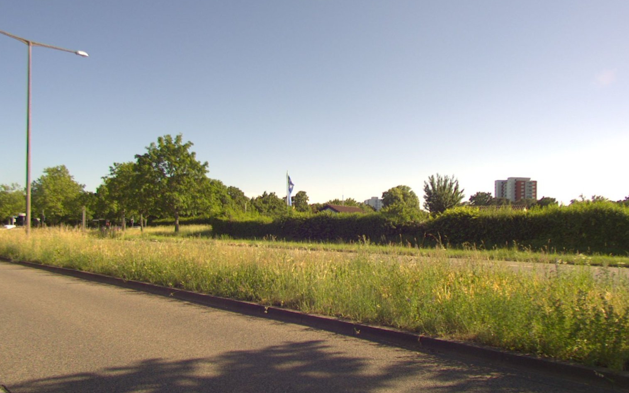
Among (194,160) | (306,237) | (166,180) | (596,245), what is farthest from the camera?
(194,160)

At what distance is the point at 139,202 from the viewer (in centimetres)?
5724

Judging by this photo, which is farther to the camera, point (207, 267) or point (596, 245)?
point (596, 245)

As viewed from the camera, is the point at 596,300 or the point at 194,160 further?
the point at 194,160

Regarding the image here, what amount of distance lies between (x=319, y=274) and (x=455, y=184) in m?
28.2

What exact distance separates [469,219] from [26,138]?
90.1ft

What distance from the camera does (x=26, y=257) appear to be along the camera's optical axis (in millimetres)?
16253

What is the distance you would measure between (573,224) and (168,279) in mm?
22918

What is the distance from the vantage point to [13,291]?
9.51 m

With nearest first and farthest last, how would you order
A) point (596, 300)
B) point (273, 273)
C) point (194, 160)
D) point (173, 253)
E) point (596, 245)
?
point (596, 300) < point (273, 273) < point (173, 253) < point (596, 245) < point (194, 160)

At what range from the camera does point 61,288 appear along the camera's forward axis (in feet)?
32.8

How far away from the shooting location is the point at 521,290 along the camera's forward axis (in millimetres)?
6185

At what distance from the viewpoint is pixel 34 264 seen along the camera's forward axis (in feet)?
50.8

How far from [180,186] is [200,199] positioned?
3.07 m

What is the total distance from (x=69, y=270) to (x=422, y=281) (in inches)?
451

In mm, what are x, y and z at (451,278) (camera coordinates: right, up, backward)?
(2446, -1432, -7356)

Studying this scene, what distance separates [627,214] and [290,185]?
118 feet

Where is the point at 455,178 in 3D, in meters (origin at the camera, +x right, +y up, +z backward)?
(11.37, 1.44, -33.64)

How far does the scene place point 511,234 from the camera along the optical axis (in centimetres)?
2562

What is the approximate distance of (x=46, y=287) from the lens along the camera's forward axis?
1022cm

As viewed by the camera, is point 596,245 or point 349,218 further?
point 349,218

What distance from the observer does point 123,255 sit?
41.5 ft

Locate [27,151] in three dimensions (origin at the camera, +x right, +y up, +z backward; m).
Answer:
(-16.52, 2.47, -23.85)
